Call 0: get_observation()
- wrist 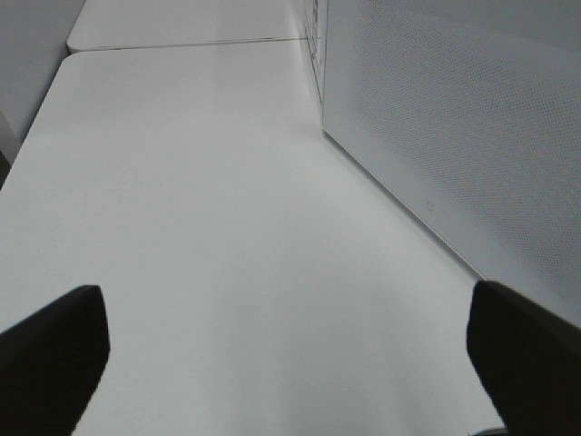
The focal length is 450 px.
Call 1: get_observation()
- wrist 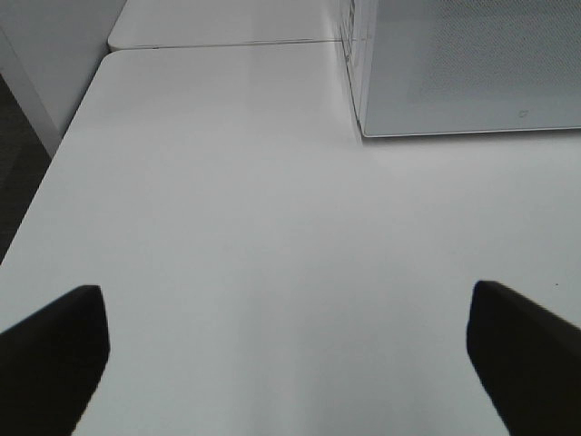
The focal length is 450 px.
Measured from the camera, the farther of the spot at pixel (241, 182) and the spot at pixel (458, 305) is the spot at pixel (241, 182).
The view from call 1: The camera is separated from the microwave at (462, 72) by 44 cm.
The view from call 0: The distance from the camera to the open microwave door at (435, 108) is 29 cm.
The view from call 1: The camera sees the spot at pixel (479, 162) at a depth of 47 cm.
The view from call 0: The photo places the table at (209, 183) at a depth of 39 cm.
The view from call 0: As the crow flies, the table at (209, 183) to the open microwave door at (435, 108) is 20 cm.
